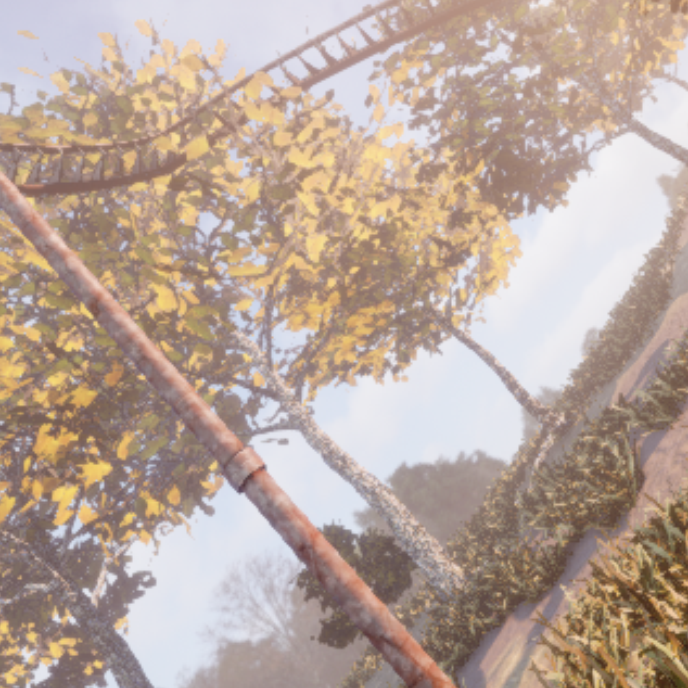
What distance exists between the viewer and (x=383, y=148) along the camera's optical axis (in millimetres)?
37834

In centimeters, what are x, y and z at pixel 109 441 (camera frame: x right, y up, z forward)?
(-978, -375, 3142)

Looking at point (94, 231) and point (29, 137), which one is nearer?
point (29, 137)

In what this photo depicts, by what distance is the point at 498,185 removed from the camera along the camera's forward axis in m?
29.7

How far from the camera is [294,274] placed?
4004 cm

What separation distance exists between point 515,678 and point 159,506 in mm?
22513

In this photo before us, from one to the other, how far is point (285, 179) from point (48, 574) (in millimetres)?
20227

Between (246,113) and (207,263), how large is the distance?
6.92 m

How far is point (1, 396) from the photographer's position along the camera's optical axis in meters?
32.4

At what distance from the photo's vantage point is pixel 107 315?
4.35 meters

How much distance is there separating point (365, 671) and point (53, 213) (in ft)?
93.0

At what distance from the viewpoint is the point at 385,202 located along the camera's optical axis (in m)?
33.3

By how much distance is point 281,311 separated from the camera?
148 ft

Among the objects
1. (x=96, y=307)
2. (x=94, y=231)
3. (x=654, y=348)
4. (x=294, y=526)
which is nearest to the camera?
(x=294, y=526)

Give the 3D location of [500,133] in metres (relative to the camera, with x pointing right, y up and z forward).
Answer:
(7.82, 10.62, 32.85)

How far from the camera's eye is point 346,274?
3631 centimetres

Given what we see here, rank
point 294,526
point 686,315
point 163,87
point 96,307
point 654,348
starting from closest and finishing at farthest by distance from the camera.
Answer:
point 294,526
point 96,307
point 686,315
point 654,348
point 163,87

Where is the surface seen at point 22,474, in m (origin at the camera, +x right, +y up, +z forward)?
(-13.11, -4.96, 31.14)

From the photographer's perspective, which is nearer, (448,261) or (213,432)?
(213,432)

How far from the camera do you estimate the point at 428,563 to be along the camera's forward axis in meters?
30.3

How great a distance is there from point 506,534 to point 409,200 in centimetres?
1633

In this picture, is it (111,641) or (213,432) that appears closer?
(213,432)

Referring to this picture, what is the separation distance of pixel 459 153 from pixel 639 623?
2184 centimetres
